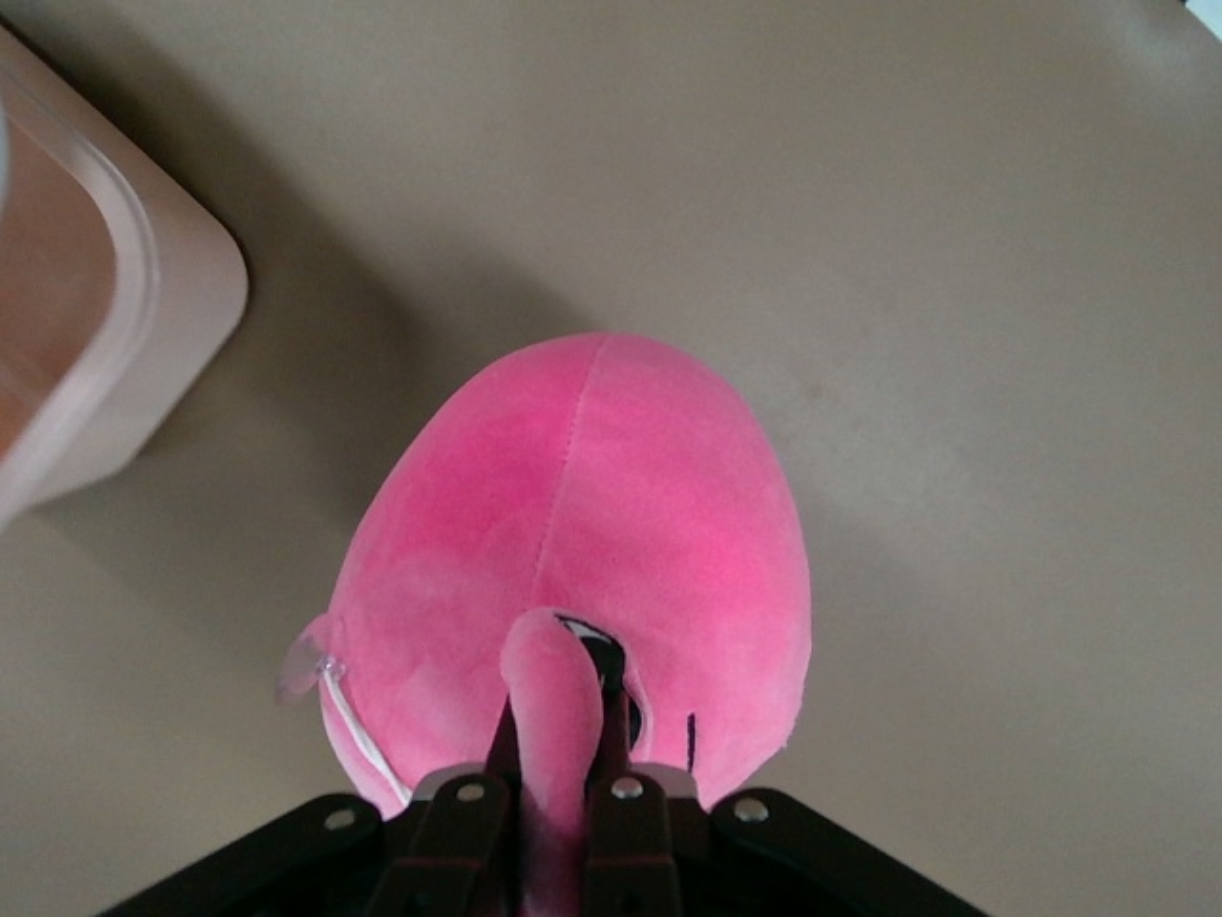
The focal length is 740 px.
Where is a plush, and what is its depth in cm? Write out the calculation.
Pixel: (596, 488)
Endpoints: (388, 476), (772, 753)
Span in the image = √((772 − 388)² + (753 − 476)²) = 473 px
Real span ≈ 13.0 cm
Distance = focal length × real span ÷ span in the image = 740 × 13.0 ÷ 473 = 20.3 cm
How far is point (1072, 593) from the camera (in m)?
0.461
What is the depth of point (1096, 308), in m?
0.430
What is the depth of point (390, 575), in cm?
19.2
